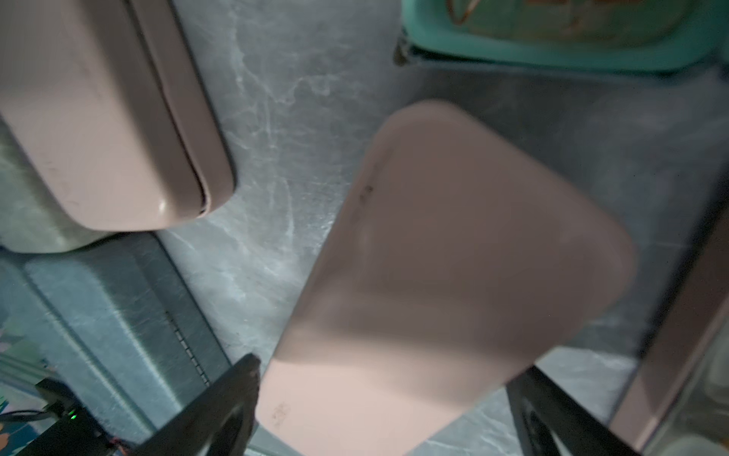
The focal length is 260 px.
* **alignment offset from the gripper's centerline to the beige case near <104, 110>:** left by 8.4cm and up by 8.2cm
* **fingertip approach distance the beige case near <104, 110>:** 2.2cm
